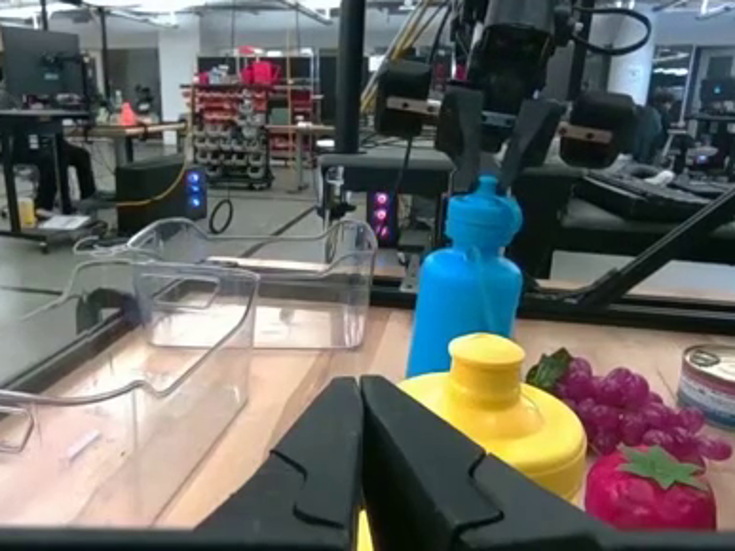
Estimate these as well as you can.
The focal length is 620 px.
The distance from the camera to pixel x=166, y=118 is 18 ft.
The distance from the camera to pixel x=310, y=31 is 18 ft.
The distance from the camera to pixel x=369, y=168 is 4 ft.
